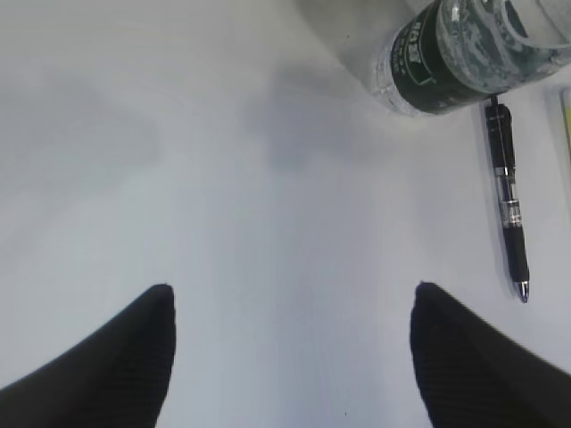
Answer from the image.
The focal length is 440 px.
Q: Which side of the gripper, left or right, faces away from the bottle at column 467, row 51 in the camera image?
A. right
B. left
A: B. left
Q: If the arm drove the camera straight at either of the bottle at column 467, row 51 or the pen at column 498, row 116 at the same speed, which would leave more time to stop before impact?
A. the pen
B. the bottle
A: A. the pen
